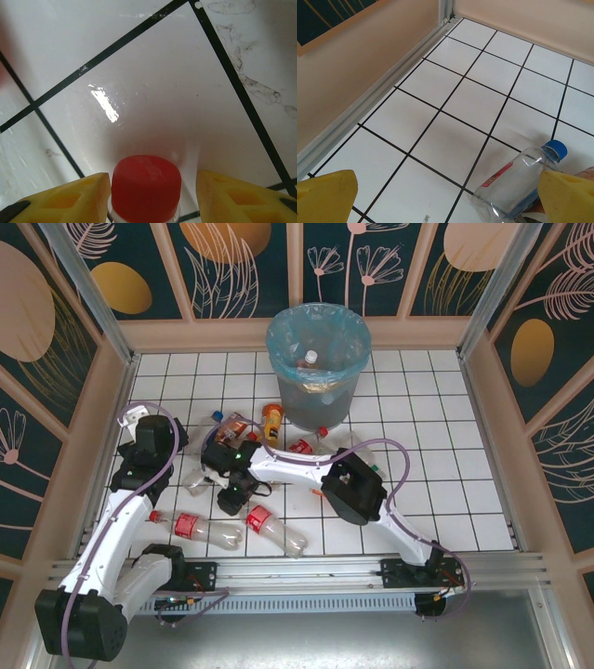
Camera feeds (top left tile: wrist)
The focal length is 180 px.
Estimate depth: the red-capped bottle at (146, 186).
7.7 centimeters
